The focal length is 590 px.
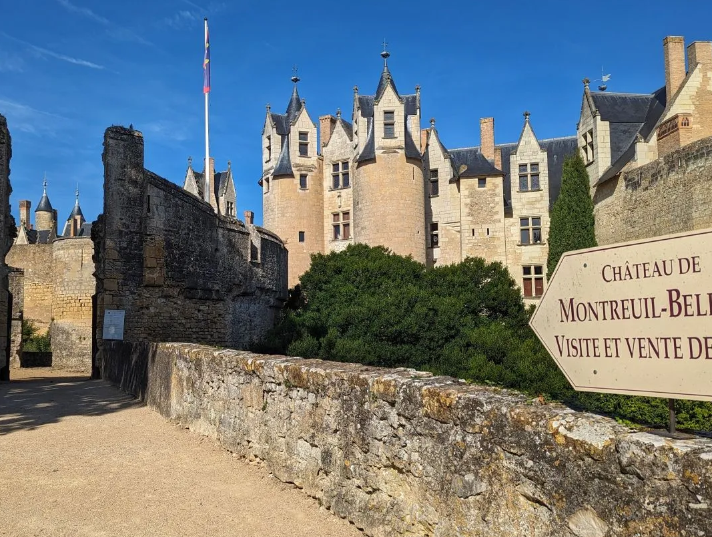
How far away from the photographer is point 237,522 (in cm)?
410

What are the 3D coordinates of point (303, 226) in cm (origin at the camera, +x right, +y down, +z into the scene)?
(-299, -233, 3329)

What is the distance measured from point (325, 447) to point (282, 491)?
73 centimetres

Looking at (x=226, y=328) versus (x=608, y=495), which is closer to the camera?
(x=608, y=495)

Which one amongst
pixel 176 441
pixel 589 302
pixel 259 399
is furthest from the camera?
pixel 176 441

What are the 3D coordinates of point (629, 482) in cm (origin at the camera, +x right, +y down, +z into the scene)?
(100, 79, 220)

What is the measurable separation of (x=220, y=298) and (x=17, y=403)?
36.5ft

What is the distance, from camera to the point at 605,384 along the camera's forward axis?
104 inches

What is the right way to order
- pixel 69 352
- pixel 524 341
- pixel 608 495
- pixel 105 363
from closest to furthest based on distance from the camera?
pixel 608 495 → pixel 105 363 → pixel 524 341 → pixel 69 352

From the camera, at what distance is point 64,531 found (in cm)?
376

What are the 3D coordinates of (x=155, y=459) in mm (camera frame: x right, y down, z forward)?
(-2025, 1926, 5793)

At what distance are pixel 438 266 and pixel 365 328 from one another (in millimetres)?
9855

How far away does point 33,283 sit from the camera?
27.6m

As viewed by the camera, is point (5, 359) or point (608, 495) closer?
point (608, 495)

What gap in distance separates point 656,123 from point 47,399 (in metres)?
26.8

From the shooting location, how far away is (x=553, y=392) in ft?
55.0

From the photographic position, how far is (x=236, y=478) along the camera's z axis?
203 inches

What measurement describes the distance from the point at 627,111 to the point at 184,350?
2868 cm

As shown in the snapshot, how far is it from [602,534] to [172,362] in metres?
6.89

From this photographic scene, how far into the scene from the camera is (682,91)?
2523 cm

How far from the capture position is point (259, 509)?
172 inches

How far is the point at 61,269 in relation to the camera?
81.9 ft

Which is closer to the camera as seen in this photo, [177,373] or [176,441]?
[176,441]
